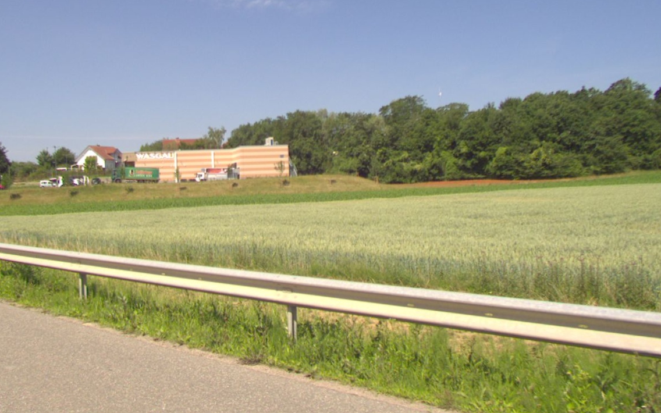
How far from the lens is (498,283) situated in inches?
499

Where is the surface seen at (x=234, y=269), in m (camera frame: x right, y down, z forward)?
(-2.77, 1.74, 16.43)

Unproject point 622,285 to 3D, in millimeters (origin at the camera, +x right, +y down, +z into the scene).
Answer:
(5228, 1390, 11564)

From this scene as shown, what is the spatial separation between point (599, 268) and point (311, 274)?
6316mm

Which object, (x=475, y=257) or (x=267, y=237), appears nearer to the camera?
(x=475, y=257)

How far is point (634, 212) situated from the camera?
85.8 feet

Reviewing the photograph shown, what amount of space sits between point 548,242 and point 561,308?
222 inches

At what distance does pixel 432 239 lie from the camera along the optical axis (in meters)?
17.8

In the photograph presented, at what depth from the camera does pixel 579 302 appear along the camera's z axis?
1152 cm

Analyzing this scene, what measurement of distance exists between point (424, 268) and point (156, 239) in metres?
10.6

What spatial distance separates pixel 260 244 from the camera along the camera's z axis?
17091 millimetres

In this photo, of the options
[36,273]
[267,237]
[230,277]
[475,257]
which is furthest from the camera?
[267,237]

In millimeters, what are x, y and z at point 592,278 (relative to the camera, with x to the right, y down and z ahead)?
(4765, 1290, 11700)

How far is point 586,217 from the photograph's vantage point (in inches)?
1012

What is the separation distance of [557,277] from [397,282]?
10.5 ft

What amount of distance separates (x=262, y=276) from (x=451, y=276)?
4805 millimetres

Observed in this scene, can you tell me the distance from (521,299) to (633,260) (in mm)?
2204

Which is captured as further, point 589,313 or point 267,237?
point 267,237

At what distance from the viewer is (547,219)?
25719 millimetres

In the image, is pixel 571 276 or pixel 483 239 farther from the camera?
pixel 483 239

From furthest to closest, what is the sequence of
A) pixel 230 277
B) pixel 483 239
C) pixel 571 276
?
pixel 483 239
pixel 230 277
pixel 571 276

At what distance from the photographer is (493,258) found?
1309cm

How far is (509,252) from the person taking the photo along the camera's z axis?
13.9 m
